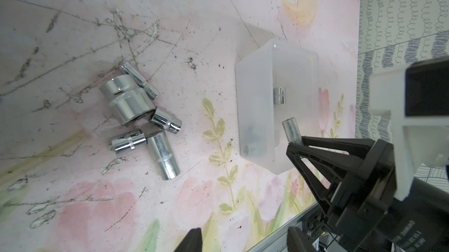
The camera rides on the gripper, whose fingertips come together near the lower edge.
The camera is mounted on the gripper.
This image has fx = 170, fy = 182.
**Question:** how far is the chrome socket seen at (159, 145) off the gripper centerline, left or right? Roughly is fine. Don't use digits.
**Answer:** Eight centimetres left.

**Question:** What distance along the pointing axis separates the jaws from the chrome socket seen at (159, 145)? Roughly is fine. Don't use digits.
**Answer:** Nine centimetres.

